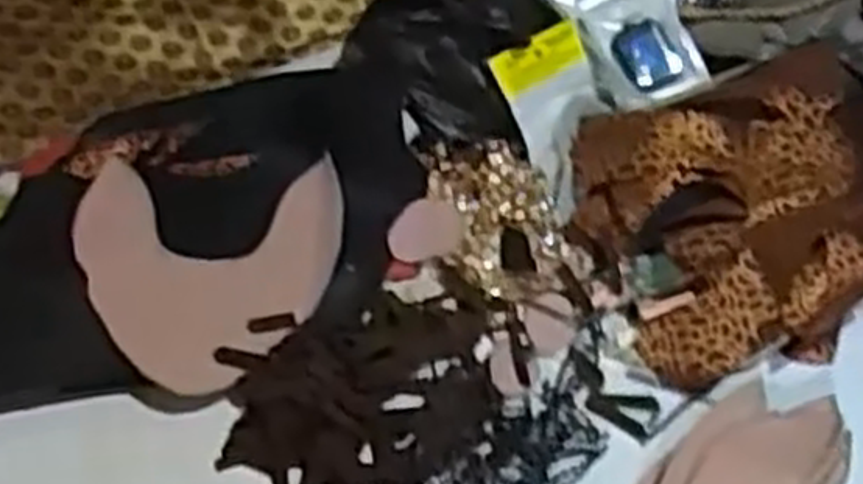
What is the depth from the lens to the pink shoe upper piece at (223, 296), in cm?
75.6
